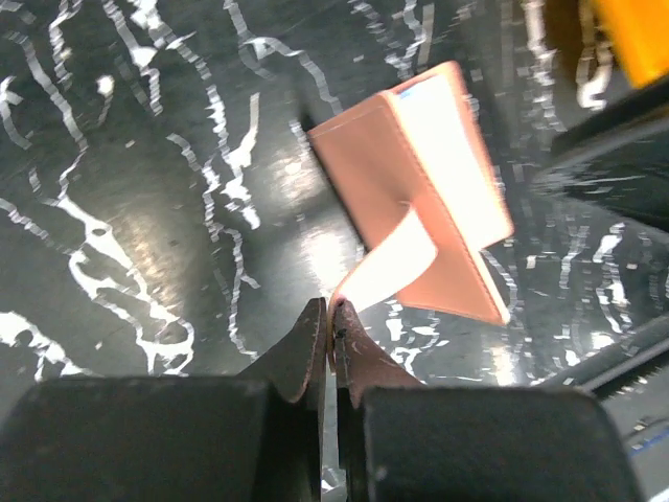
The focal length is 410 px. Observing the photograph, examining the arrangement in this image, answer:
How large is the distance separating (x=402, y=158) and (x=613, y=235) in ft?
0.658

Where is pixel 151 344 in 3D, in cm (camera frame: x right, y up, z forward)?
(-9.5, -4.6, 20.8)

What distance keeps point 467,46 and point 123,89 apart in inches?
6.85

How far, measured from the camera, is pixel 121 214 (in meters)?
0.191

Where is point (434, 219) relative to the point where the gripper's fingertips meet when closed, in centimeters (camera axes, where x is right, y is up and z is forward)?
(4.1, 3.3, 1.2)

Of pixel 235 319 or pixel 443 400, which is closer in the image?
pixel 443 400

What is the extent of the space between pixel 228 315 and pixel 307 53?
0.138 metres

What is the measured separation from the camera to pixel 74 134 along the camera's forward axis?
179 mm

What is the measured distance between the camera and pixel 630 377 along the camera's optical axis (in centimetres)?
31.4

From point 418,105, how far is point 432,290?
9.2cm

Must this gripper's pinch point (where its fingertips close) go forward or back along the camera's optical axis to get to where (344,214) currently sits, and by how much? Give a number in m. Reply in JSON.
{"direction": "forward", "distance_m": 0.071}

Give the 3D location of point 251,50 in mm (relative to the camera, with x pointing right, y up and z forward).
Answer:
(-40, 96, 190)

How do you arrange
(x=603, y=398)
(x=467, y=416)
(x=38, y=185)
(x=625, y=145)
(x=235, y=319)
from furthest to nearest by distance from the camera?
(x=603, y=398) > (x=235, y=319) > (x=38, y=185) > (x=625, y=145) > (x=467, y=416)

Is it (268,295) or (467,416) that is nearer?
(467,416)

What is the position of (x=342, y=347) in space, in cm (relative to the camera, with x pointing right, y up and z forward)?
(0.1, -2.2, 9.7)

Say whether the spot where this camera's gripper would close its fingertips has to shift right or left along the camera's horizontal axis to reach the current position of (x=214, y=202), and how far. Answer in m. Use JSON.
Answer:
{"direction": "left", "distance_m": 0.058}

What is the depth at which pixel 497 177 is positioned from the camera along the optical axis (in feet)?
0.788

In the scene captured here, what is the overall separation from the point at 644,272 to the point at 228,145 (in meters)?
0.296

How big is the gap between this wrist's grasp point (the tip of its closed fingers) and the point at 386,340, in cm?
10.6

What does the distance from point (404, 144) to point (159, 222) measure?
4.79 inches

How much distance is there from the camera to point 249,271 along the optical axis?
0.213 meters

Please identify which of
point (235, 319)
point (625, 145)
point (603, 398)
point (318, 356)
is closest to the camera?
point (318, 356)

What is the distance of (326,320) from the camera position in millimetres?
122

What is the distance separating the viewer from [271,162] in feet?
0.670

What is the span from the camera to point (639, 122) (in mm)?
144

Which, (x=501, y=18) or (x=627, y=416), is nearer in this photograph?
(x=501, y=18)

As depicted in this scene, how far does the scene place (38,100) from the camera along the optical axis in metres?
0.173
